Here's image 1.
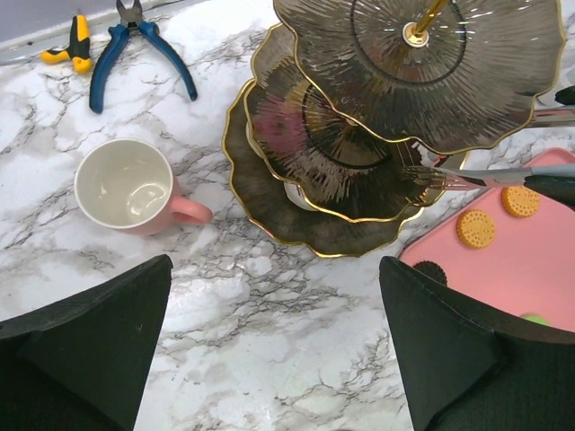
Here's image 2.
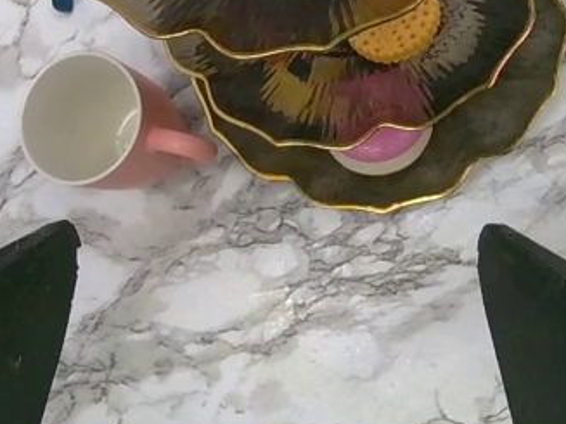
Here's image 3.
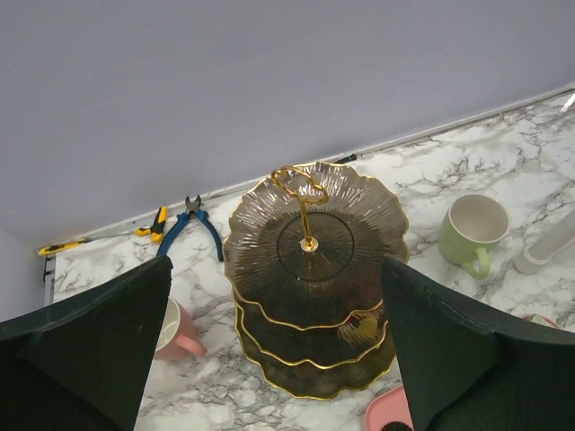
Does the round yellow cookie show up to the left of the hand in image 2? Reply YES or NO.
NO
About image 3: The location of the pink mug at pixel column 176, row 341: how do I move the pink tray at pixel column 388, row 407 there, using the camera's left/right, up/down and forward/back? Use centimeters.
left by 27.8, up by 9.5, back by 1.3
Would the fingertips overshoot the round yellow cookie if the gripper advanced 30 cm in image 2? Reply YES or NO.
YES
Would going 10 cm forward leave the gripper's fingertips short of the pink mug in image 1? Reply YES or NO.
YES
